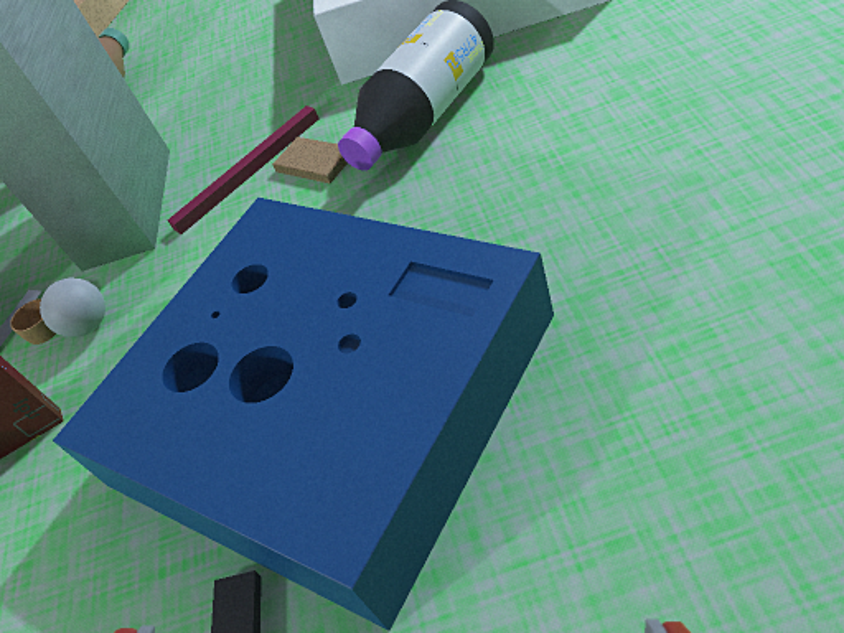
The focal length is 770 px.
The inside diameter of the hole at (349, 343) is 1.3 cm.
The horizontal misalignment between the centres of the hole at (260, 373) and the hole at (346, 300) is 6.3 cm.
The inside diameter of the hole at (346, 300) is 1.2 cm.
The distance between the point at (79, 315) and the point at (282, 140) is 22.0 cm.
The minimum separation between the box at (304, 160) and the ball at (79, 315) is 16.7 cm.
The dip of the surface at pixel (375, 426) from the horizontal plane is 0°.
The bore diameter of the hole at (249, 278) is 2.4 cm.
